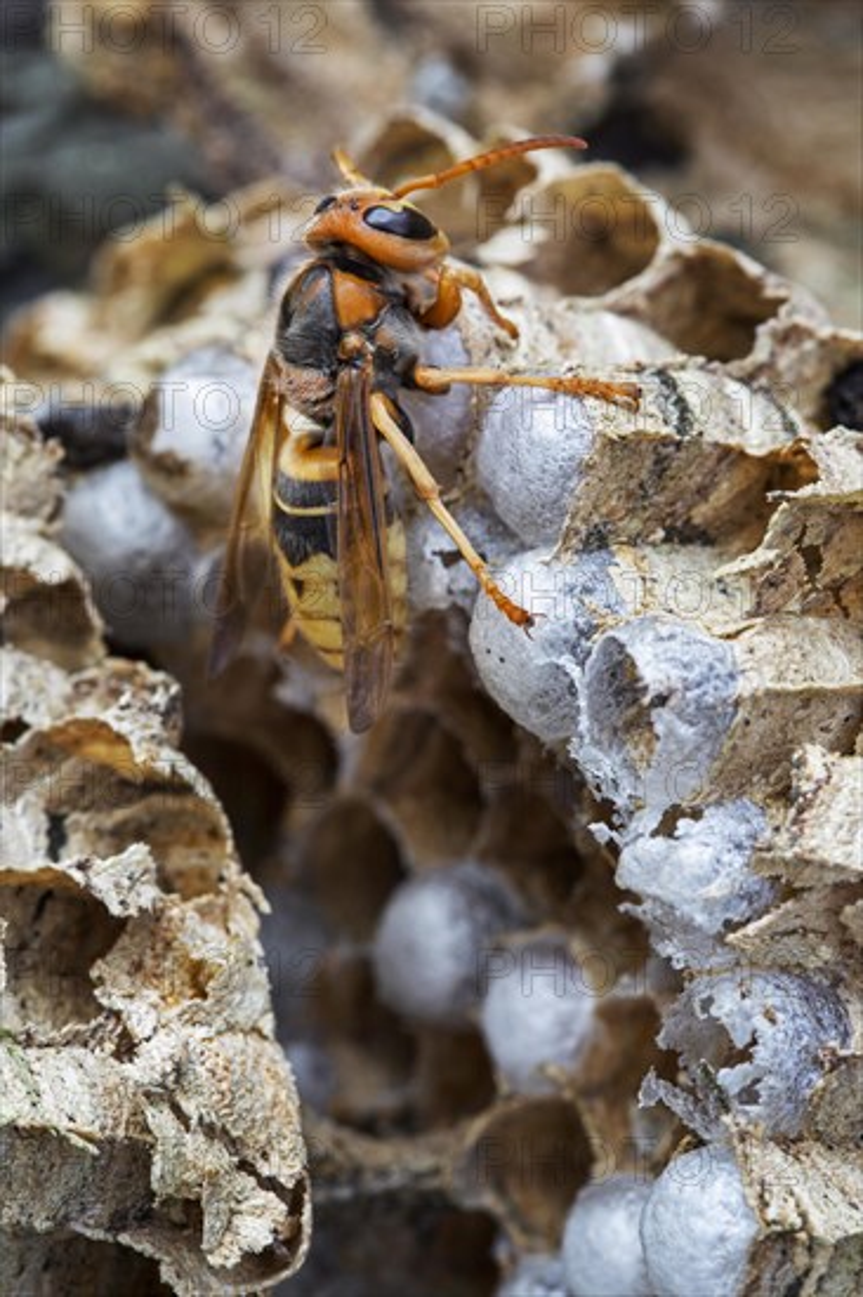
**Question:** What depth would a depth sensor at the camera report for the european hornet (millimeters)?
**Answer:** 120

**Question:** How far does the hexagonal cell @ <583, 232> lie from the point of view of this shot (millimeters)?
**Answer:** 134

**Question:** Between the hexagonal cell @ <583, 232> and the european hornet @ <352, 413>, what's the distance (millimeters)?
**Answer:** 21

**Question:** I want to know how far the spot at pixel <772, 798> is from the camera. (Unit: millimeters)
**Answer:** 108

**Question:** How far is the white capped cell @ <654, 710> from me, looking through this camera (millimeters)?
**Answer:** 107

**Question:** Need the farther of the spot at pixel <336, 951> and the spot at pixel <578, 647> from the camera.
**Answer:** spot at pixel <336, 951>

